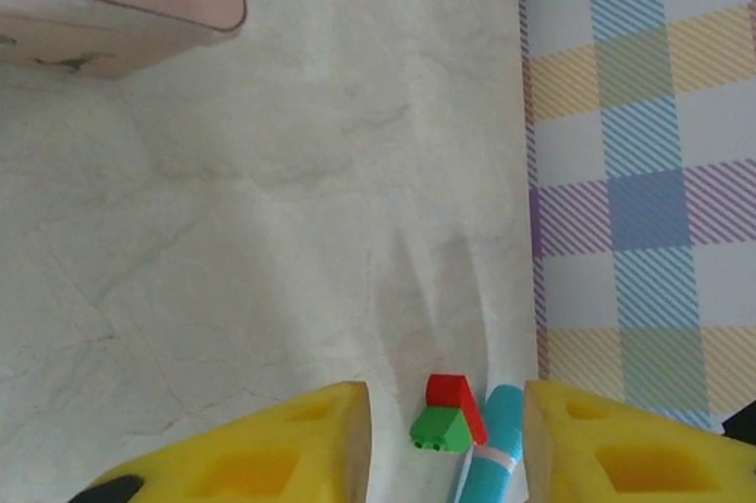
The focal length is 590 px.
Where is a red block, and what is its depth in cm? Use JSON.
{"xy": [450, 390], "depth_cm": 45.7}
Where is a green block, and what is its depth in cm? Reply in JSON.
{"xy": [441, 429], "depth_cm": 43.6}
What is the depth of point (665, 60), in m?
0.688
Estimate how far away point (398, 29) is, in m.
0.498
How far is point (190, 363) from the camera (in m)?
0.297
